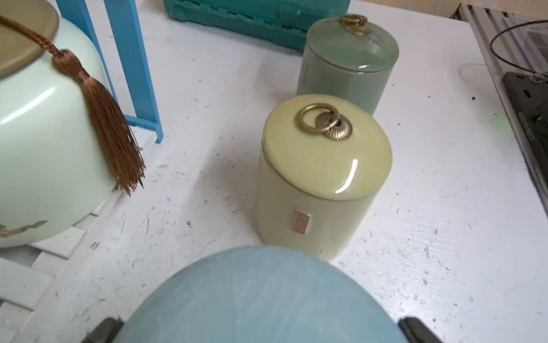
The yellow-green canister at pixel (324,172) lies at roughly 17.1 centimeters from the camera.
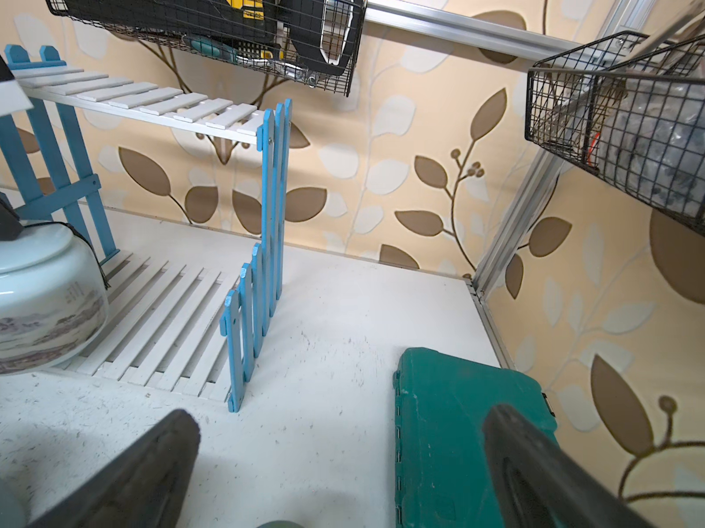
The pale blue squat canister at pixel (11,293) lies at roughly 23.8 centimeters from the camera.
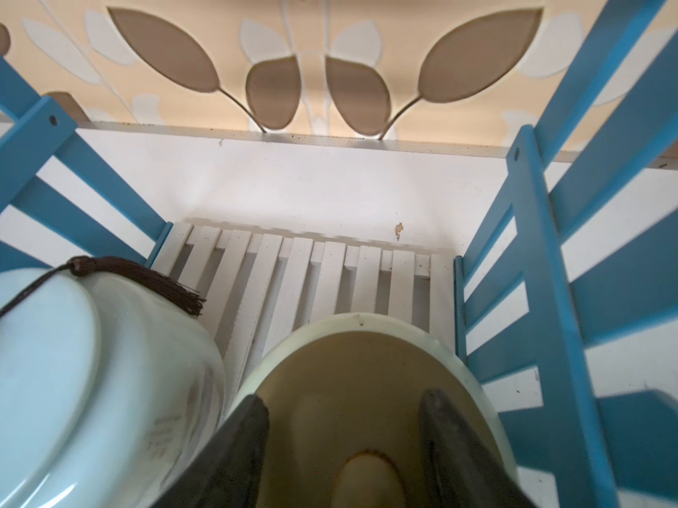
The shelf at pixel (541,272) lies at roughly 12.3 centimeters from the camera.
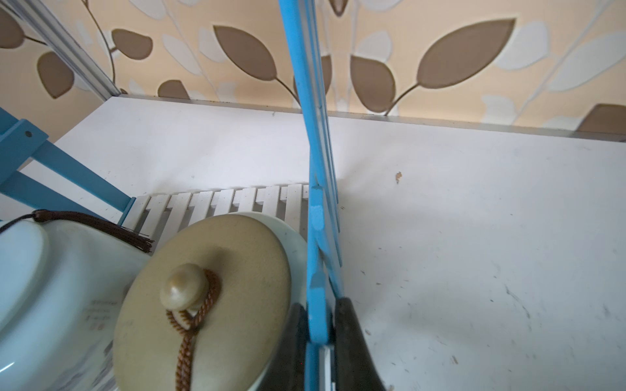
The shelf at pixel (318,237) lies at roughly 8.7 centimeters from the camera.
